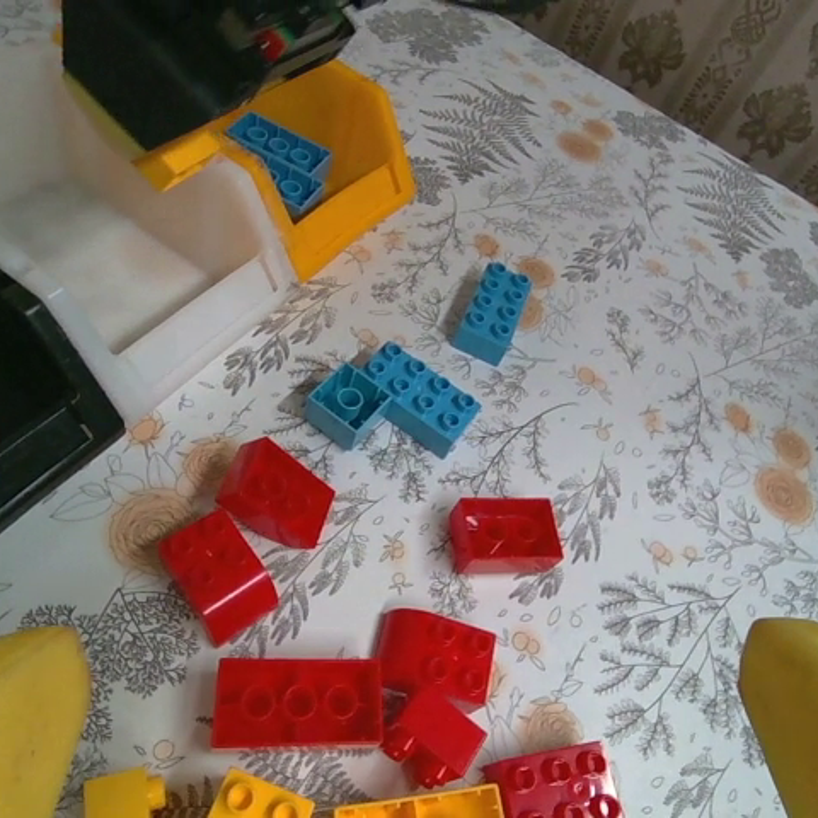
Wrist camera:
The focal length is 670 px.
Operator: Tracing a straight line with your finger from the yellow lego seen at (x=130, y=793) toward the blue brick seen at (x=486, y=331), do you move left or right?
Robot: right
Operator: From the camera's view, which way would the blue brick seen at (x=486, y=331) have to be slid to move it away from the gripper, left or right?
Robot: right
